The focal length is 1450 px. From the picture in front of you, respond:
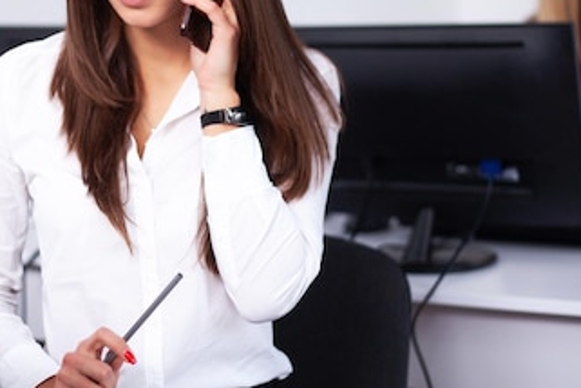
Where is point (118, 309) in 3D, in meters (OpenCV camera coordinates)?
(-0.21, 0.14, 1.77)

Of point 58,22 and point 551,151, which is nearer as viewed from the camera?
point 551,151

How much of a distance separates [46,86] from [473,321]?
87 centimetres

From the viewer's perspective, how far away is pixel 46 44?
1.86 meters

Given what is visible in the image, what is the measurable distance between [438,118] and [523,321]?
0.36 meters

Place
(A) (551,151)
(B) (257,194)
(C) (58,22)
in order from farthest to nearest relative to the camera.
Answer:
(C) (58,22) → (A) (551,151) → (B) (257,194)

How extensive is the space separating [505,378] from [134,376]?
78 cm

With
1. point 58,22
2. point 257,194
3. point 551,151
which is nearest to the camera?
point 257,194

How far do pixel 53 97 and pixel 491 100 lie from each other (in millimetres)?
812

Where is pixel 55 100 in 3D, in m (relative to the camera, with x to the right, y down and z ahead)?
(-0.29, -0.12, 1.78)

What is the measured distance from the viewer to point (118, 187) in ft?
5.79

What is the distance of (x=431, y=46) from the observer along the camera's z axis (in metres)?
2.33

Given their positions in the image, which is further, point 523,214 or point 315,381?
point 523,214

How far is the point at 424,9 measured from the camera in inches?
192

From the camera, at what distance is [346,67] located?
2435 millimetres

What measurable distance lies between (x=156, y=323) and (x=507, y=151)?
2.76ft

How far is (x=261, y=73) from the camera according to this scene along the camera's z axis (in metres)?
1.81

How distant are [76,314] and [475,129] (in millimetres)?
850

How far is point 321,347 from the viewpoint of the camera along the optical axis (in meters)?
1.98

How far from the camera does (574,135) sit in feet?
7.60

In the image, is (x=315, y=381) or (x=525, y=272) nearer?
(x=315, y=381)

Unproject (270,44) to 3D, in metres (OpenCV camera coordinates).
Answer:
(-0.02, -0.19, 1.80)

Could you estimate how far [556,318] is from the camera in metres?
2.26
